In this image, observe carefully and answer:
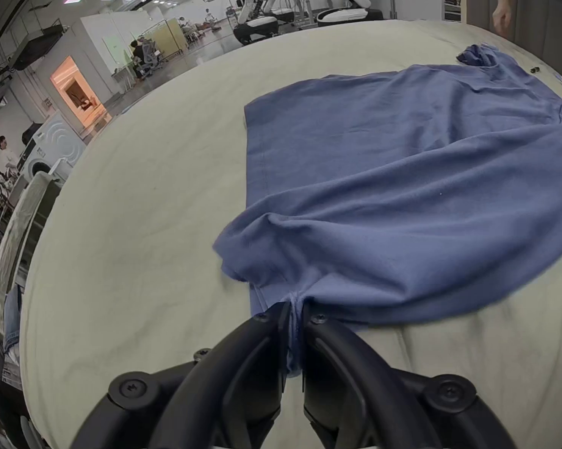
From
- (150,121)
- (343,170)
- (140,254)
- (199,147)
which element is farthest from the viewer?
(150,121)

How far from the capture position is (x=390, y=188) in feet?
0.44

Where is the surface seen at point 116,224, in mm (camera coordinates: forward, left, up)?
(241, 225, -3)

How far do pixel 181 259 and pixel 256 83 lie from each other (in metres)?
0.33

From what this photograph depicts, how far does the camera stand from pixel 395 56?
285mm

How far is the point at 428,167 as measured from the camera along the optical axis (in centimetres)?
12.7

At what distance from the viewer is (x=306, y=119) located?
8.07 inches

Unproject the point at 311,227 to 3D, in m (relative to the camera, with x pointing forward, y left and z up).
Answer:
(0.126, -0.018, -0.002)

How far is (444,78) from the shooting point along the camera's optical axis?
0.18m

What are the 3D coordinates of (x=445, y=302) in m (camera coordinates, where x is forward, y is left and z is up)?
(0.091, -0.090, -0.045)

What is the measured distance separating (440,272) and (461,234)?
3.0 cm

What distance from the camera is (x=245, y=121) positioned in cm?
26.1

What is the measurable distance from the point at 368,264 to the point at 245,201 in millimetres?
118

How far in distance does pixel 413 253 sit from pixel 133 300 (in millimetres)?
233

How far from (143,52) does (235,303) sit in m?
7.15

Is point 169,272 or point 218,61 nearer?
point 169,272

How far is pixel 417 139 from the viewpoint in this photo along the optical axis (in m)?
0.15

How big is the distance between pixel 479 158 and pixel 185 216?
0.27 metres

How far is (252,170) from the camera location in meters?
0.20

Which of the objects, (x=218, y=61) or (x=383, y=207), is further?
(x=218, y=61)

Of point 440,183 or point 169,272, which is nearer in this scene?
point 440,183

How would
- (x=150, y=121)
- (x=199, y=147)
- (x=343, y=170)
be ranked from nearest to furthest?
(x=343, y=170), (x=199, y=147), (x=150, y=121)

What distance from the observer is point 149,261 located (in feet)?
0.61
